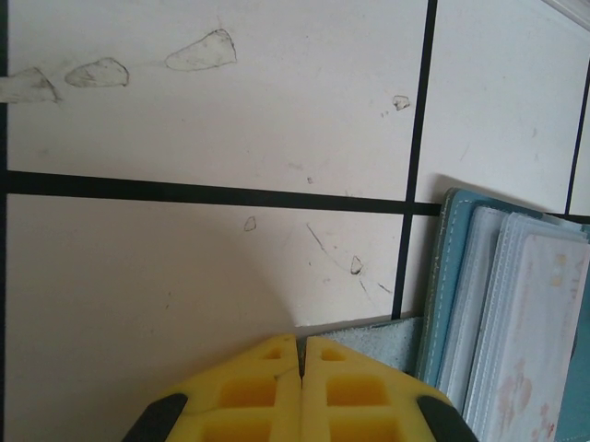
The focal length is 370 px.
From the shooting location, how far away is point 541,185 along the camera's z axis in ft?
0.484

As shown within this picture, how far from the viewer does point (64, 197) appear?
6.6 cm

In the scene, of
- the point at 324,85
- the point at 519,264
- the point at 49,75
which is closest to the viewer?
the point at 49,75

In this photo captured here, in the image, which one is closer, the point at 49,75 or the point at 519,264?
the point at 49,75

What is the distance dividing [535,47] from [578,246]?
0.255 feet

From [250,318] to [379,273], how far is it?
4.2cm

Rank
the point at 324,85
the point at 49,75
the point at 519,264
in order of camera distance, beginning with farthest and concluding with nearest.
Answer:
the point at 519,264
the point at 324,85
the point at 49,75

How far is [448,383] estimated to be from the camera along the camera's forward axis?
0.387 ft

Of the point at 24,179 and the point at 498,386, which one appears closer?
the point at 24,179

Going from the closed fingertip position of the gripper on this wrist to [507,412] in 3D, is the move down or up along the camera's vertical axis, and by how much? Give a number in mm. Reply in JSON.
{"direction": "down", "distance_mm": 33}

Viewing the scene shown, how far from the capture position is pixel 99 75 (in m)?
0.067

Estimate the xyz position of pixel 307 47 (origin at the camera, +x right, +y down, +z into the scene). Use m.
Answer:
(0.003, -0.042, 0.087)

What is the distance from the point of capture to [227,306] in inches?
3.37

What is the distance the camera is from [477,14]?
0.379 ft

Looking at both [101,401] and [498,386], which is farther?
[498,386]

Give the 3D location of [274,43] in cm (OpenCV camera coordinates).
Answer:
(-0.4, -4.1, 8.3)

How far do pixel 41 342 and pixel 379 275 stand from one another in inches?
3.30

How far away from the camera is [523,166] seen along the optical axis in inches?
5.47

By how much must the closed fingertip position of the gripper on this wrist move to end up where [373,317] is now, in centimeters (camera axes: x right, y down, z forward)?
(2.3, -0.6, 1.6)

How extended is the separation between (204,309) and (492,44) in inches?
4.88

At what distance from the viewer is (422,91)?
4.24 inches

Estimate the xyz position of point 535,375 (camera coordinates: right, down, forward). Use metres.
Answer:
(0.091, 0.057, 0.136)

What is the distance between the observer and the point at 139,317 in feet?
0.249

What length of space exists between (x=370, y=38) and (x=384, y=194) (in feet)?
0.139

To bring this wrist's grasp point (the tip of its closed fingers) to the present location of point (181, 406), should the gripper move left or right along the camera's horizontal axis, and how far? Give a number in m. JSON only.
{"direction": "left", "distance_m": 0.020}

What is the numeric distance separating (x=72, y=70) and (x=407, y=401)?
0.082 m

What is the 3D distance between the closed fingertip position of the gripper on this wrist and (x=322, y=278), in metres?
0.021
